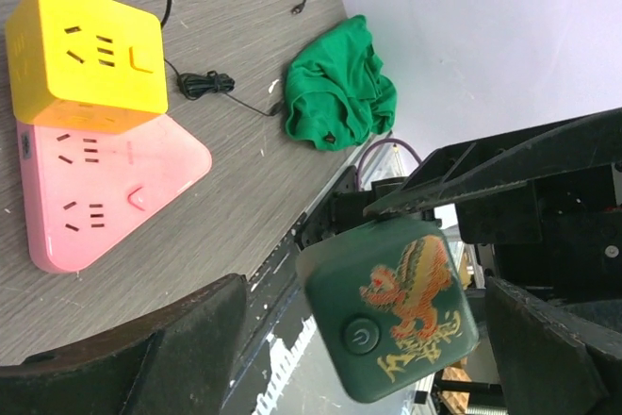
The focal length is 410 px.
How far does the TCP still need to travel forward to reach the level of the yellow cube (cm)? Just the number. 11.7
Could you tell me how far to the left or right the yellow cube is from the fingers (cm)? 14.3 left
